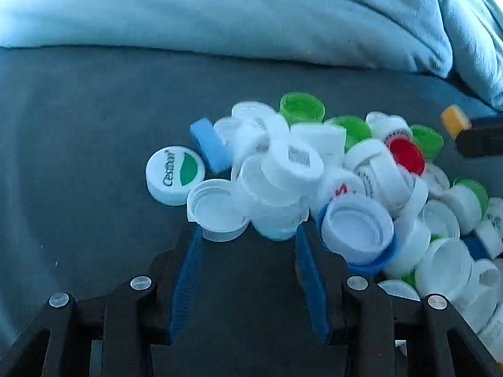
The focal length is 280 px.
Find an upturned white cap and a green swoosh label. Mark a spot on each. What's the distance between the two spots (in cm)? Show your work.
Upturned white cap: pixel (216, 209), depth ≈ 12.9 cm
Green swoosh label: pixel (189, 170), depth ≈ 14.3 cm
Offset across the image ≈ 2.4 cm
Depth offset = 14.3 - 12.9 = 1.4 cm
Straight-line distance = √(offset across the image² + depth offset²) = √(2.4² + 1.4²) = 2.8 cm
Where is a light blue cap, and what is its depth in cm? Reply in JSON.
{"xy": [209, 145], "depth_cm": 14.6}
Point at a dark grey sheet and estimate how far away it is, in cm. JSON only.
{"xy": [62, 134], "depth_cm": 15.7}
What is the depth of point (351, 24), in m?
0.228
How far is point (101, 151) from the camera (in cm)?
15.3
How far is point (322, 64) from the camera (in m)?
0.241
